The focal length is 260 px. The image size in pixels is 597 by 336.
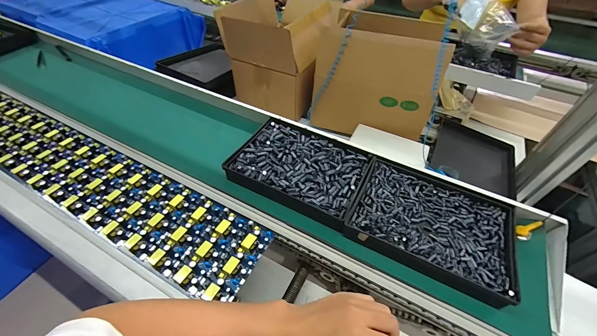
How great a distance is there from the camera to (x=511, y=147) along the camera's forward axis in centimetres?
70.6

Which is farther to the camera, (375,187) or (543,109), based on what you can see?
(543,109)

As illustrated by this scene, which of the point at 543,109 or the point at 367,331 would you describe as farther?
the point at 543,109

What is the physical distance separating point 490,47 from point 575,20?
1.134 feet

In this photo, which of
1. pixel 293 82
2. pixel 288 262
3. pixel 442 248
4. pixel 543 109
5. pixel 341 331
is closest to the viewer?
pixel 341 331

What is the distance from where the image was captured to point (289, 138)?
1.710 ft

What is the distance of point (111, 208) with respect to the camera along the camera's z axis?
431 millimetres

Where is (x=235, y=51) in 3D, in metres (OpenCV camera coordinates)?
(-0.171, -0.314, 0.709)

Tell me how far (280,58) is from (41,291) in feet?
3.100

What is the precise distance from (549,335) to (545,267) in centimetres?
9.2

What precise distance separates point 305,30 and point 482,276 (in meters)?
0.650

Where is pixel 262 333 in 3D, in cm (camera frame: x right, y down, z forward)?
(-4.1, 18.6, 29.5)

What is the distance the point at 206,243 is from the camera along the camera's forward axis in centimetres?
38.8

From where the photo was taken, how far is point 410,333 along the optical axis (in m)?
0.428

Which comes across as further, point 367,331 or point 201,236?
point 201,236

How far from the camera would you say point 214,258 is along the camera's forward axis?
383mm

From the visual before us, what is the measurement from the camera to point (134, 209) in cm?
42.7

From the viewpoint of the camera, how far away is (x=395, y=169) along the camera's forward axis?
47.5cm

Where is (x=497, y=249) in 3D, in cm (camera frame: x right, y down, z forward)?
(28.9, 11.8, 38.3)

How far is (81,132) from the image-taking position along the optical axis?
1.827ft

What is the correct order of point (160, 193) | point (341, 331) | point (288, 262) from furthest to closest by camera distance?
point (288, 262)
point (160, 193)
point (341, 331)

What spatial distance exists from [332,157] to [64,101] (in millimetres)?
843

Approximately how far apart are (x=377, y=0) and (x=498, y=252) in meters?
1.268
